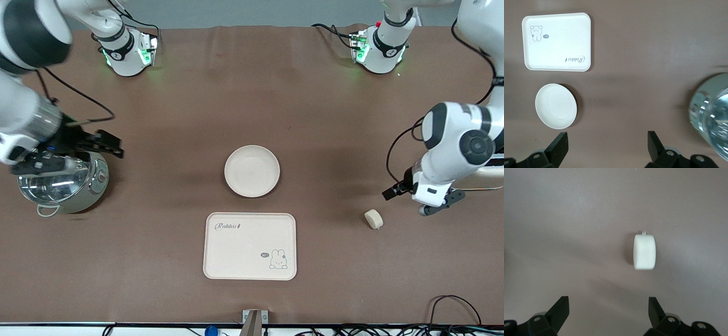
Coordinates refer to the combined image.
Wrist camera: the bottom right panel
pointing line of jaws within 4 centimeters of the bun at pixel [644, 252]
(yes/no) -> No.
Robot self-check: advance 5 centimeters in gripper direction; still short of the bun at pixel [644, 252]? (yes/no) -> Yes.
